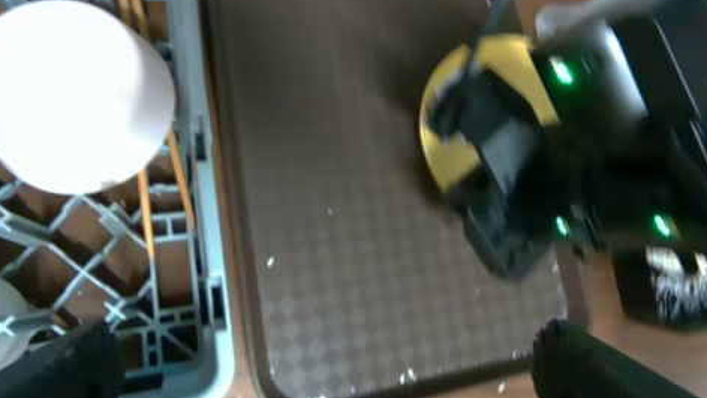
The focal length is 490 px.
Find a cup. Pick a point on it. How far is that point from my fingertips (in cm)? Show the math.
Where the fingertips would meet: pixel (316, 347), depth ≈ 9.5 cm
Cup: pixel (66, 78), depth ≈ 26.8 cm
Ahead = object depth - fingertip depth = 26.8 - 9.5 = 17.3 cm
Right of the fingertips ≈ -14.0 cm
Down from the fingertips ≈ -8.8 cm
Distance = √(ahead² + right² + down²) = √(17.3² + (-14.0)² + (-8.8)²) = 23.9 cm
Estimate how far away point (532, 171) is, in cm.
29.1
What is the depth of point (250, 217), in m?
0.376
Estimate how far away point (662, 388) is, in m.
0.067
